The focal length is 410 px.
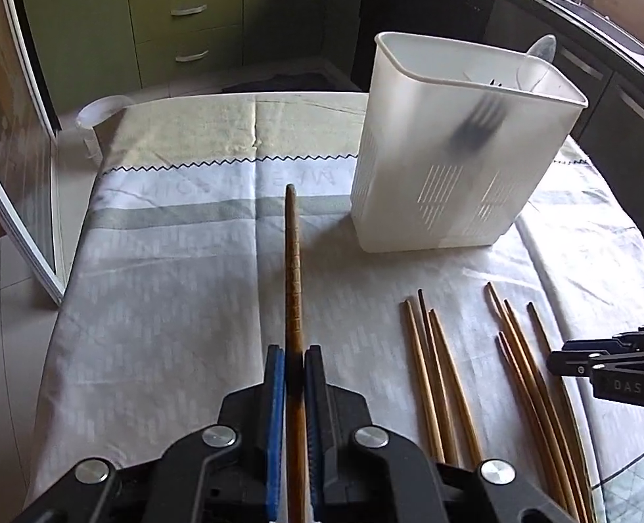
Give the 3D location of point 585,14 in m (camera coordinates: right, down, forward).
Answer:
(0.877, -0.791, 0.925)

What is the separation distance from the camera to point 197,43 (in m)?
1.456

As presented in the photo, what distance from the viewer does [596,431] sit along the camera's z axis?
0.241 m

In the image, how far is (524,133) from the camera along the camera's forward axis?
0.736ft

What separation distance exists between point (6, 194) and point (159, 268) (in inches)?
29.10

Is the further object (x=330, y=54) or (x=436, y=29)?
(x=330, y=54)

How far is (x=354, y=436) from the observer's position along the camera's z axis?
3.03 inches

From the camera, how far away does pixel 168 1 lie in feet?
4.063

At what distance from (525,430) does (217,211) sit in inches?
11.45

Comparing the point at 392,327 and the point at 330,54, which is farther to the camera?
the point at 330,54

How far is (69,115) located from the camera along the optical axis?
140.3 cm

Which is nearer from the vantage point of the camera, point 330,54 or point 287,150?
point 287,150

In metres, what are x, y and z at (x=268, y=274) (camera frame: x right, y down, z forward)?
(-0.039, 0.010, 0.292)

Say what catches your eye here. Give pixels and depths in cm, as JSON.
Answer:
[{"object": "white utensil bin", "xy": [460, 158], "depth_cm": 23.8}, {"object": "desk", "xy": [177, 303], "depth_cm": 26.9}]

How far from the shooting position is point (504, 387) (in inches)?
10.21

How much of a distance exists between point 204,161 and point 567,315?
1.161ft

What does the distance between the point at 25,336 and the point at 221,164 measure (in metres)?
0.958

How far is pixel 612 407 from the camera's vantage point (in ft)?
0.829
